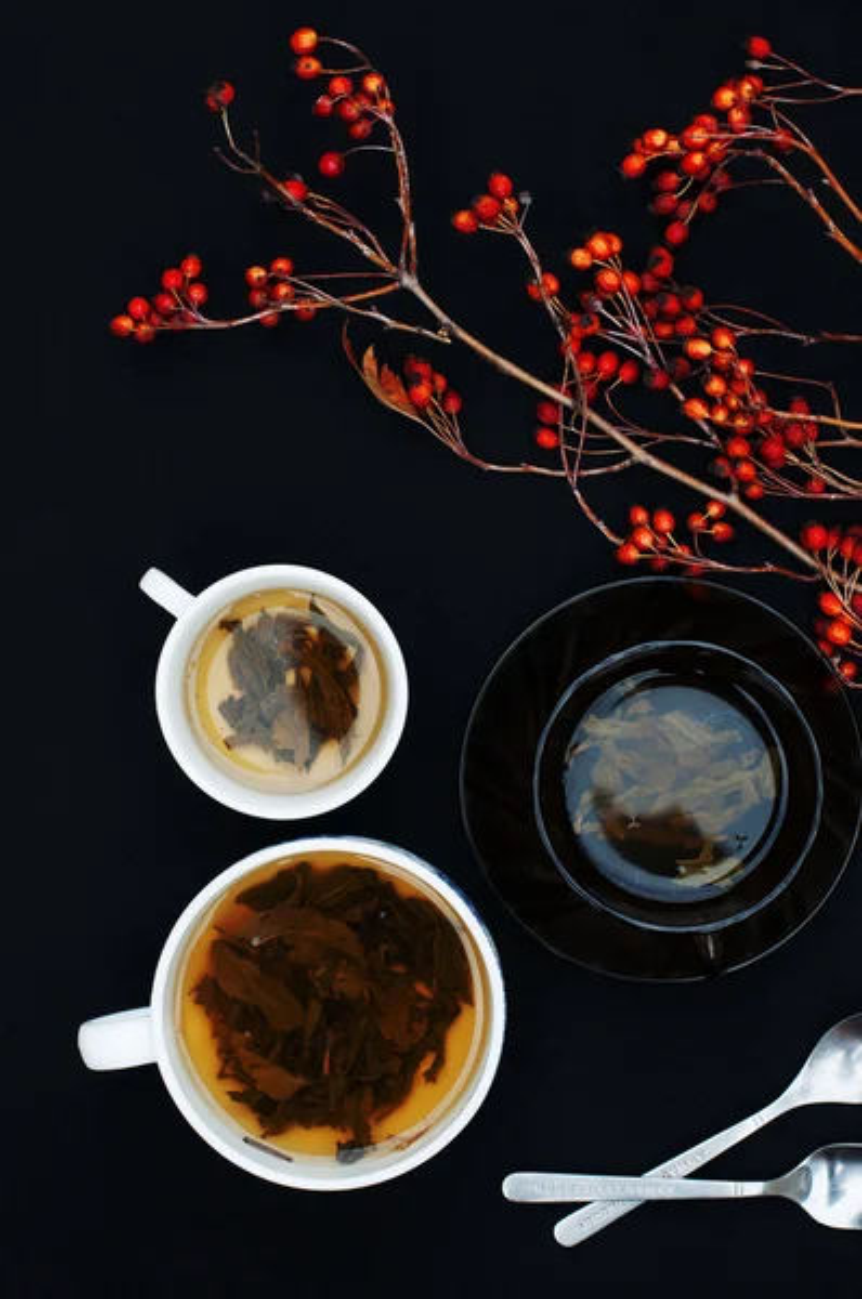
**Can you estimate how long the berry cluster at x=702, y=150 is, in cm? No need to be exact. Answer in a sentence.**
The object referred to as the berry cluster at x=702, y=150 is roughly 7 centimetres long.

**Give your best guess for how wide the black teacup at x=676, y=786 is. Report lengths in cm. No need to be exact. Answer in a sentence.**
In reality, the black teacup at x=676, y=786 is 10 centimetres wide.

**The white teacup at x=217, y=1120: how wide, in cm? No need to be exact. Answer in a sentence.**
The white teacup at x=217, y=1120 is approximately 11 centimetres in width.

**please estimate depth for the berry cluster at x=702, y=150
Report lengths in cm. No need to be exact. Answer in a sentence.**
The range from the camera to the berry cluster at x=702, y=150 is 77 centimetres.

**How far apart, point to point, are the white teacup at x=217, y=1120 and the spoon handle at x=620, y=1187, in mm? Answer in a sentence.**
The actual distance between the white teacup at x=217, y=1120 and the spoon handle at x=620, y=1187 is close to 143 millimetres.

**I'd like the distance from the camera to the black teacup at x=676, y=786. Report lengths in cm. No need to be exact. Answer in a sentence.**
Relative to the camera, the black teacup at x=676, y=786 sits at a depth of 77 centimetres.

